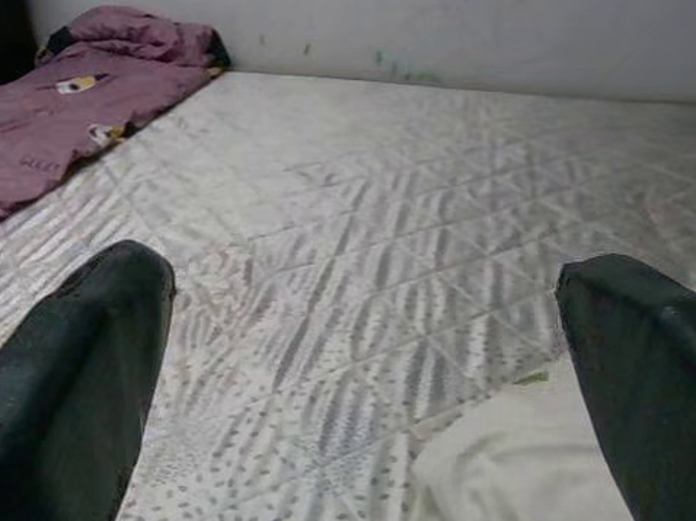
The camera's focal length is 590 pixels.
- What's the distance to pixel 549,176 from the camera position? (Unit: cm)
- 101.2 cm
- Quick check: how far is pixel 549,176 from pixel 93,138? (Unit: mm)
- 809 mm
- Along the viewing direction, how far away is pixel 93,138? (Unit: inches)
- 42.0 in
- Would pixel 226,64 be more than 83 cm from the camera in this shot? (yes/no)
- yes
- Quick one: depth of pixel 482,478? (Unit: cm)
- 40.6 cm
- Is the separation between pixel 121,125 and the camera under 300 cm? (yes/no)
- yes
